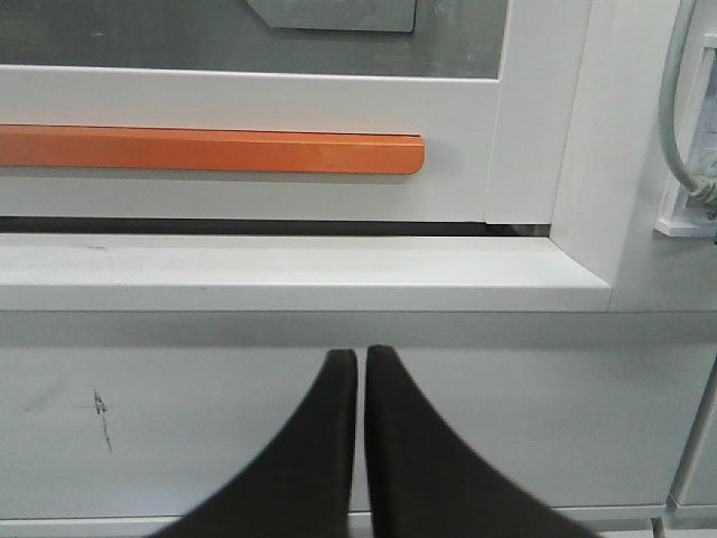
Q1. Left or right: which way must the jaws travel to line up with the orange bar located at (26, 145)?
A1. Left

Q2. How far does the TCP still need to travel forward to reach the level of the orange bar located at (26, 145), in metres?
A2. Approximately 0.275 metres

